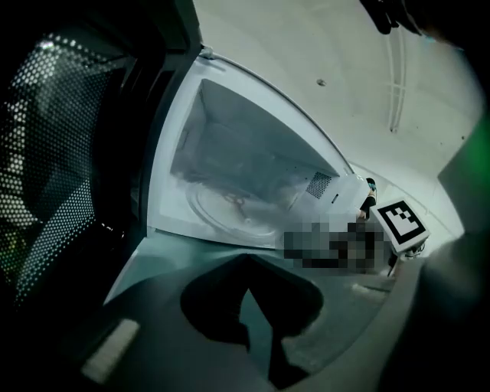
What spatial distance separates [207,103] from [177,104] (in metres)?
0.09

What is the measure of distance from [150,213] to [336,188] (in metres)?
0.33

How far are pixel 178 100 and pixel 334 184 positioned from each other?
0.28m

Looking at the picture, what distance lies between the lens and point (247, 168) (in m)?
0.41

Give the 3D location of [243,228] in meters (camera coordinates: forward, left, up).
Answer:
(0.203, 0.005, -0.057)

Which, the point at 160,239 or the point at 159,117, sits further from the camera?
the point at 160,239

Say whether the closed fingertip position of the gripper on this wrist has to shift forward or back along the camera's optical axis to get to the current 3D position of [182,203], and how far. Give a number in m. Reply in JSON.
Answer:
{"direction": "forward", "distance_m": 0.065}

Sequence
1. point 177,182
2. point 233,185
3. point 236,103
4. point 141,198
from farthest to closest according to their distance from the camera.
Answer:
point 233,185 → point 177,182 → point 236,103 → point 141,198

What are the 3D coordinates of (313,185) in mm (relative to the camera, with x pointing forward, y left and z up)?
(248, -157, 26)

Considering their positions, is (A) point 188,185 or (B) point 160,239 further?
(A) point 188,185

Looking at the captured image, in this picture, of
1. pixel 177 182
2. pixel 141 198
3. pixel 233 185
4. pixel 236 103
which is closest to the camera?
pixel 141 198

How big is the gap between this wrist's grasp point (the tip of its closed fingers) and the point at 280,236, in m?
0.14

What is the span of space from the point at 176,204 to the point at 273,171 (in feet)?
1.10

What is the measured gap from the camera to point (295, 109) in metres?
0.12

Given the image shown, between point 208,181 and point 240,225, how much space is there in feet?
0.64

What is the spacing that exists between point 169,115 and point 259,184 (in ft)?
1.26

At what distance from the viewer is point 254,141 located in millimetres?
363

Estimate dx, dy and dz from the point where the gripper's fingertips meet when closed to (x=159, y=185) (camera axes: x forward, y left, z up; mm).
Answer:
(8, 112, 67)

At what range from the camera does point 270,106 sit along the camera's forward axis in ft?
0.37

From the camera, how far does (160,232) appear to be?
6.04 inches

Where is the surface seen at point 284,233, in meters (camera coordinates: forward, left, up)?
(0.255, -0.088, -0.086)

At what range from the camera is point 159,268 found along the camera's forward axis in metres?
0.12

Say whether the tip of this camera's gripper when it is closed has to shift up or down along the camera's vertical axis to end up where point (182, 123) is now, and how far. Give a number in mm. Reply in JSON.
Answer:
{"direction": "up", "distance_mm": 136}

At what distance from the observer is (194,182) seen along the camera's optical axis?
0.28 metres

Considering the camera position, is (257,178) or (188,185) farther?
(257,178)

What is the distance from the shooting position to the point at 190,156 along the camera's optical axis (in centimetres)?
31.6

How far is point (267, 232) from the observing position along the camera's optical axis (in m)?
0.22
